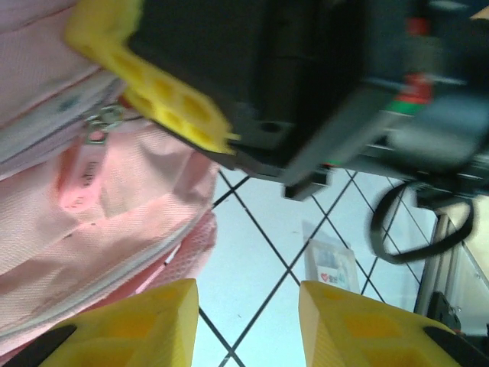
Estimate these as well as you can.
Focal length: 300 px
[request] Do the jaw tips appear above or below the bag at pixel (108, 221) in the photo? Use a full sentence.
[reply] In the photo, the jaw tips are below the bag at pixel (108, 221).
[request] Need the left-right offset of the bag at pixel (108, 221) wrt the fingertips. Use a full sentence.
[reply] The lateral move that lines the hand up with the bag at pixel (108, 221) is 6.3 centimeters left.
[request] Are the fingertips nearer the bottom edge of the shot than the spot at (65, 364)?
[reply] No.
